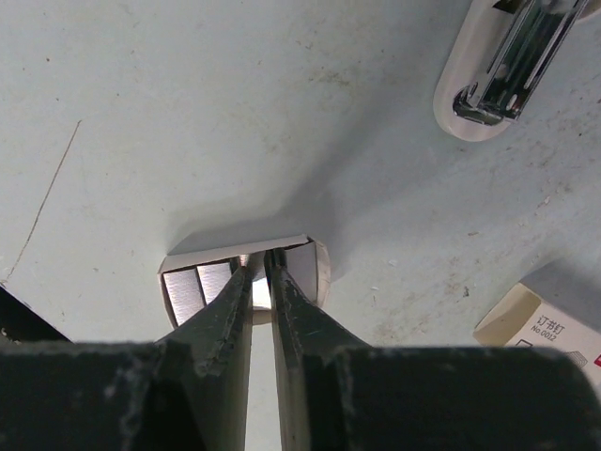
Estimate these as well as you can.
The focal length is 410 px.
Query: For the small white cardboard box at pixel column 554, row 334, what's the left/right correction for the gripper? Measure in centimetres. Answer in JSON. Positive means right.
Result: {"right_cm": 12}
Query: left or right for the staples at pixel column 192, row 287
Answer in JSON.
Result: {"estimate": "left"}
